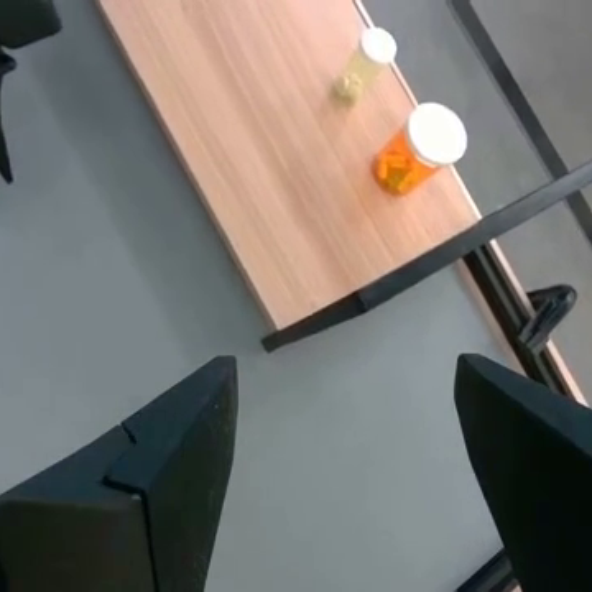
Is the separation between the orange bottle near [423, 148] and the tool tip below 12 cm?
No.
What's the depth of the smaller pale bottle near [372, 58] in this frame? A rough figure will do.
37 cm.
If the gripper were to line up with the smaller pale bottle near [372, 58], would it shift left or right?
Right.
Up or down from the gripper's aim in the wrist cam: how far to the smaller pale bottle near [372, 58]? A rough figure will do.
Up: 8 cm.
